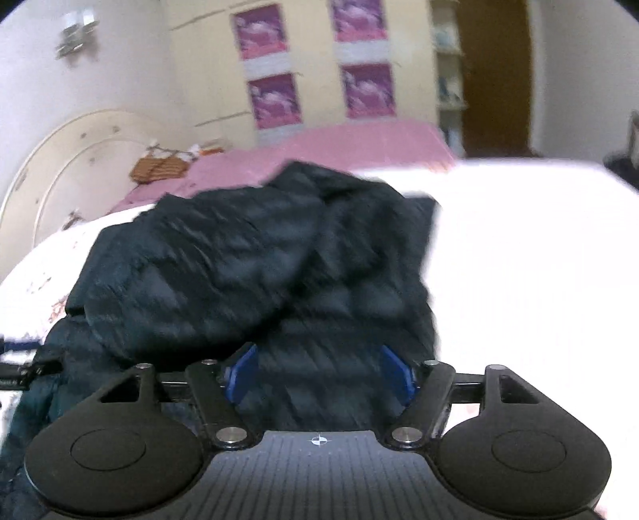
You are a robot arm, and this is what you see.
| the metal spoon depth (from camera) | no metal spoon in this image |
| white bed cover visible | YES |
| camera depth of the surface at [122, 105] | 1.36 meters |
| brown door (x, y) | [495, 72] |
